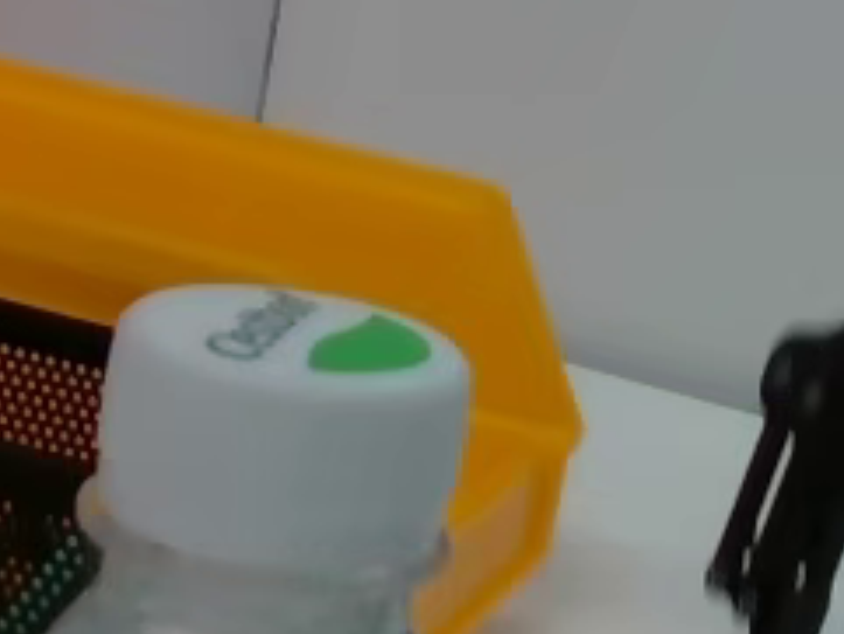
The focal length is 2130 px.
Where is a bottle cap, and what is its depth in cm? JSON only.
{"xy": [281, 429], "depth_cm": 17.5}
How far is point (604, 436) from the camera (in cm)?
72.8
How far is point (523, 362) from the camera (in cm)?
54.6
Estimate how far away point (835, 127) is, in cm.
80.3
